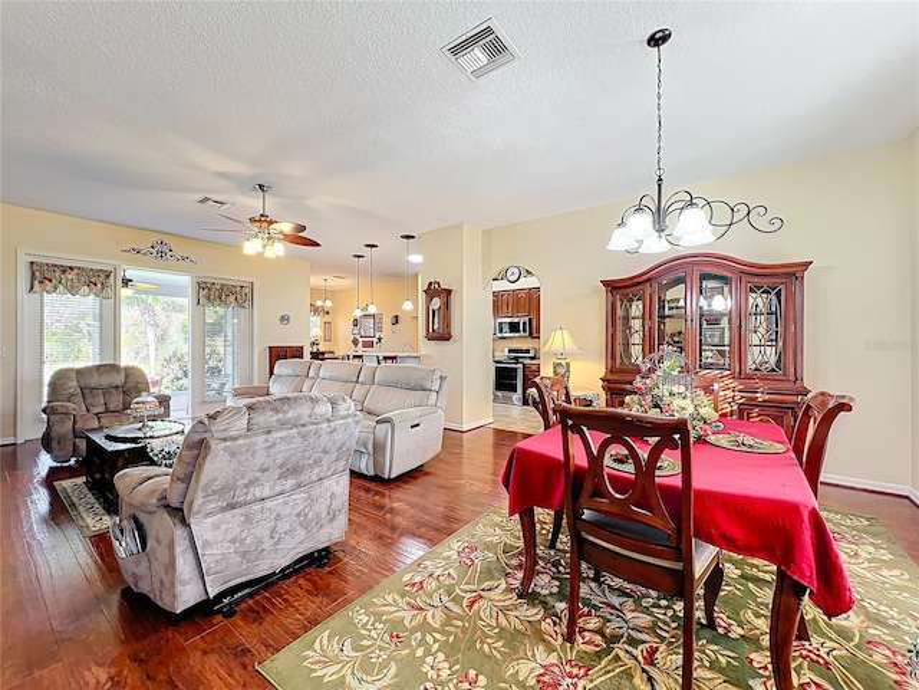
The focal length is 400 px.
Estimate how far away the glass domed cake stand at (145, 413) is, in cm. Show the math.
Edge pixels: (134, 398), (152, 430)
Physical span ~ 31.4 cm
Span in the image = sqrt((152 - 134)**2 + (430 - 398)**2) = 37 px
Distance = focal length * physical span / span in the image = 400 * 31.4 / 37 = 339.5 cm
